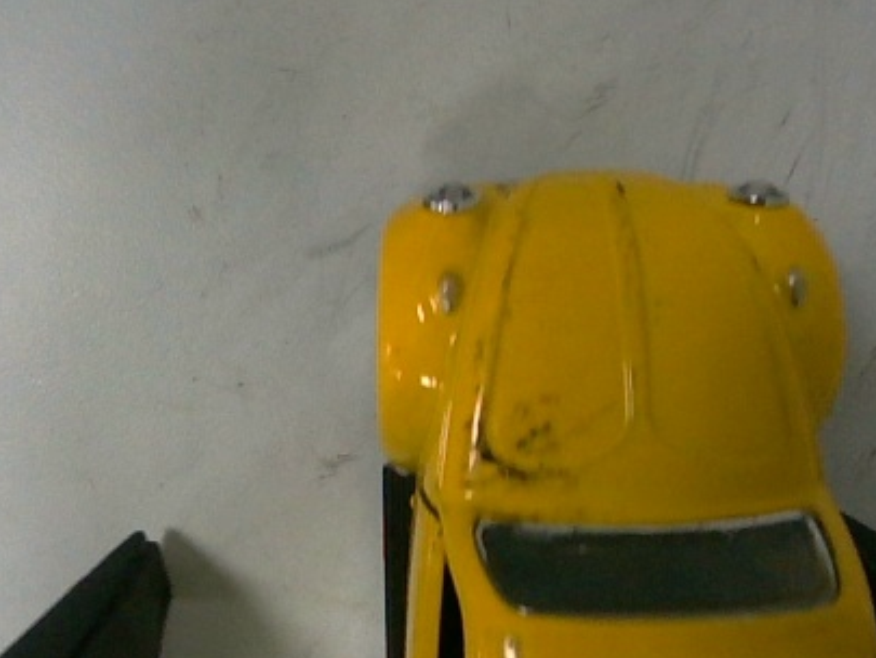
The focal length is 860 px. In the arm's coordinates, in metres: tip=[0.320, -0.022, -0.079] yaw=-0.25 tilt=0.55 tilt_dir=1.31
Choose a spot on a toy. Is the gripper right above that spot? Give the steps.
Toy: at (611, 472)
Where the gripper would land: (442, 545)
Error right in the image ≈ 0.011 m
Error up in the image ≈ 0.012 m
Image right, in the arm's axes = (cos(yaw), sin(yaw)) = (cos(-0.25), sin(-0.25)) = (0.969, -0.247)
Image up, in the arm's axes = (-sin(yaw), cos(yaw)) = (0.247, 0.969)
Move = error right · image right + error up · image up = 0.011 · (0.969, -0.247) + 0.012 · (0.247, 0.969) = (0.014, 0.009) m
Goal = tip + move = (0.320, -0.022) + (0.014, 0.009) = (0.334, -0.013) m
Length of the move = √(0.014² + 0.009²) = 0.017 m
Lined up (within 0.02 m)? 0.017 < 0.02, so yes
